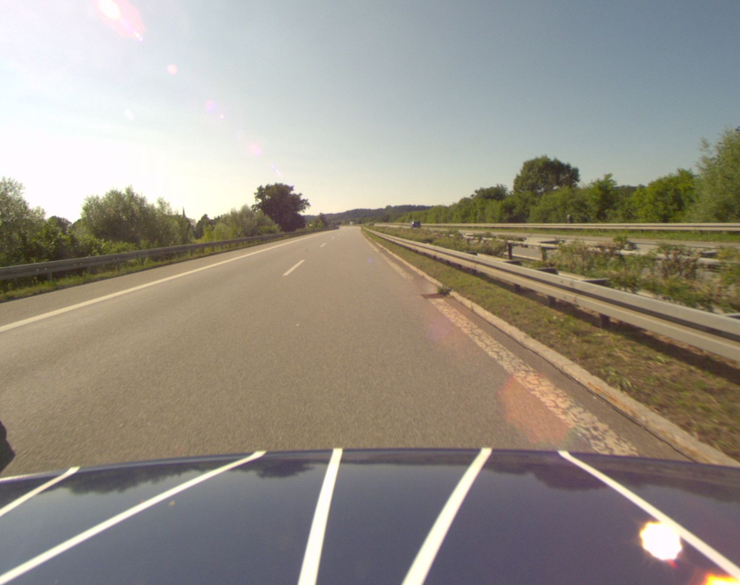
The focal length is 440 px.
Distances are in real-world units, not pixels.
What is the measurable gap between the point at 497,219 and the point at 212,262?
43.6m

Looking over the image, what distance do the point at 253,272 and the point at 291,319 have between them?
330 inches

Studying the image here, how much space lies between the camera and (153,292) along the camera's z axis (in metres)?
11.4

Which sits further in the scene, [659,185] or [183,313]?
[659,185]

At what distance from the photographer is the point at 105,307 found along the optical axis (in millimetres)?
9397

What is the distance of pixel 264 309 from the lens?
8.87 metres

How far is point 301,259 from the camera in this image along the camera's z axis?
2084 cm

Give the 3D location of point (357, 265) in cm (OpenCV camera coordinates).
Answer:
(-60, -114, 1767)

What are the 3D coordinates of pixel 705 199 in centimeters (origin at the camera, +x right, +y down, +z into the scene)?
(1598, -460, 2197)

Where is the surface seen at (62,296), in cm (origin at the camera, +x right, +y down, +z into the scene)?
(-812, 11, 1106)

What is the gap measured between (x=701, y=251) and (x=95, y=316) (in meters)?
18.9

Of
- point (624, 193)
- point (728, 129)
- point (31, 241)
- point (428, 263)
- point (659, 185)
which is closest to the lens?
point (428, 263)

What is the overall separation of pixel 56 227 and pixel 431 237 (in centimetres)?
1655

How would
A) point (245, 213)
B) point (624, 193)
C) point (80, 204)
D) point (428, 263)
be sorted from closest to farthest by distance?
1. point (428, 263)
2. point (80, 204)
3. point (624, 193)
4. point (245, 213)

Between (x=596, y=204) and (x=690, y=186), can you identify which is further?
(x=596, y=204)

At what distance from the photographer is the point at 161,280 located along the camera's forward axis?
46.4ft

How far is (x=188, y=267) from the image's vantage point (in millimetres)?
18296

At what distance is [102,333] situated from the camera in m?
7.05

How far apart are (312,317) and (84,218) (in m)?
26.3

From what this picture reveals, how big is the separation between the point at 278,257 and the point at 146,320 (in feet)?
47.2

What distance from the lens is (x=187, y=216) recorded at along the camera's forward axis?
3627 cm

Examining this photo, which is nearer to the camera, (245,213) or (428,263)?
(428,263)

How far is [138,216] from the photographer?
1124 inches
